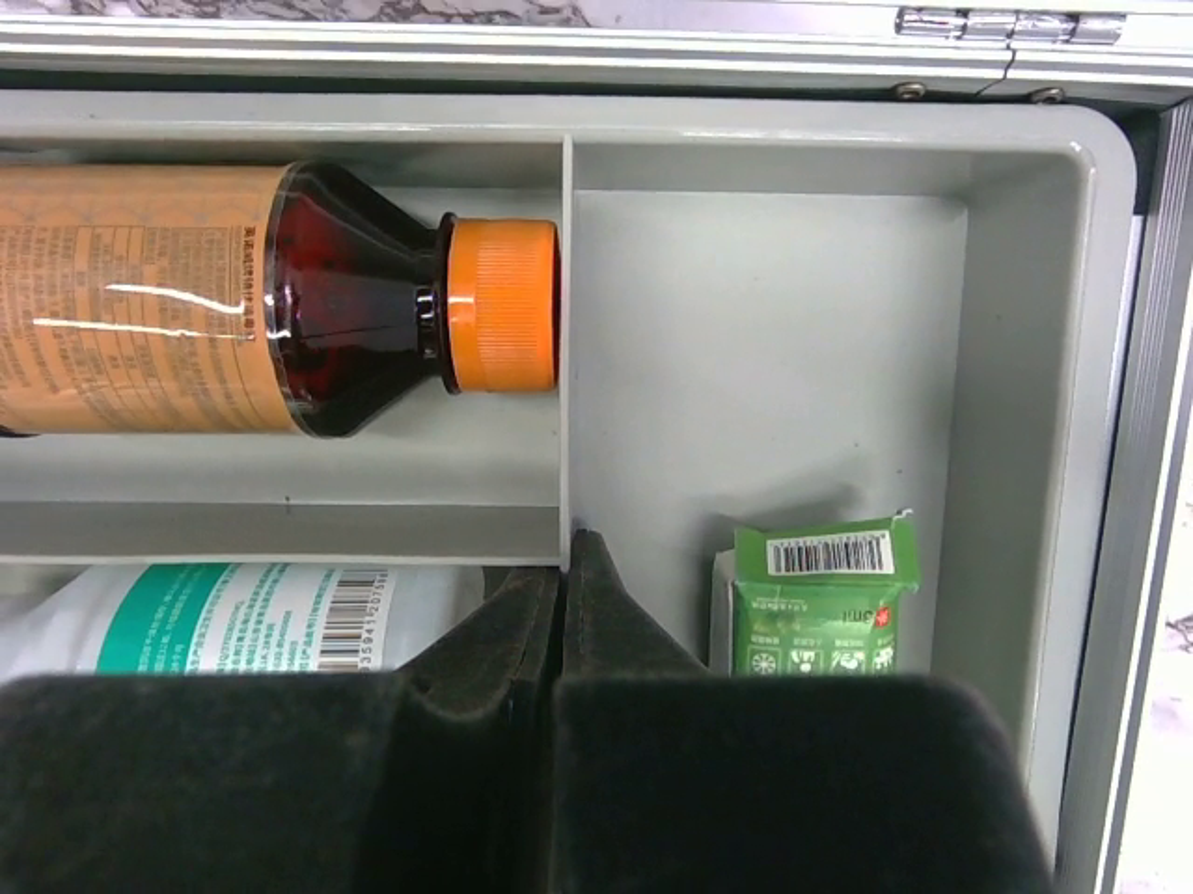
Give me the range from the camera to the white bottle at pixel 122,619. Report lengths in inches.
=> 4.5
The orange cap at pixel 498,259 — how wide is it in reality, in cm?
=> 1.6
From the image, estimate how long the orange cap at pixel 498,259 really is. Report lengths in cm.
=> 2.6
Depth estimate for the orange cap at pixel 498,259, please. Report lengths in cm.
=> 10.9
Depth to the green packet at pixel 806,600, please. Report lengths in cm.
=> 13.3
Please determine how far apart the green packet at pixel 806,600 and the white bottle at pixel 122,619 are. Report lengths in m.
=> 0.115
